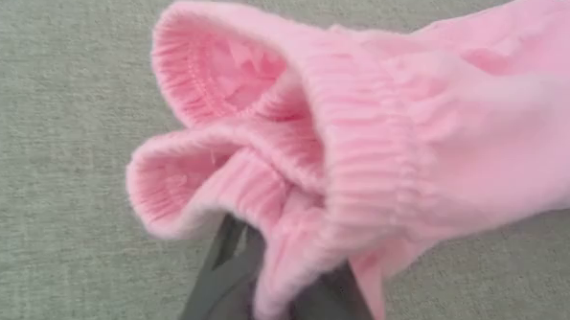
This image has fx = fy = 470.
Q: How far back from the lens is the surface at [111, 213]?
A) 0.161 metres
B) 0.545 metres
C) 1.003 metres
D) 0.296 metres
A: A
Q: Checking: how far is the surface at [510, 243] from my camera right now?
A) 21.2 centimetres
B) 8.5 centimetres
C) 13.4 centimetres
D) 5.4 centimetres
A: A
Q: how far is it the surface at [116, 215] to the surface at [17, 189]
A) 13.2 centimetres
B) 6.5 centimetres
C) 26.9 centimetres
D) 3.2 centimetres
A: D
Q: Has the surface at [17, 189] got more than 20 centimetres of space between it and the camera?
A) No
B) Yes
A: A
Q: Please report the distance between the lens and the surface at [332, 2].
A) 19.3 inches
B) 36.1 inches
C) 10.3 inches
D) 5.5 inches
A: C
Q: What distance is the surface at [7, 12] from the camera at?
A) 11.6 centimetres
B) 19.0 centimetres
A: B
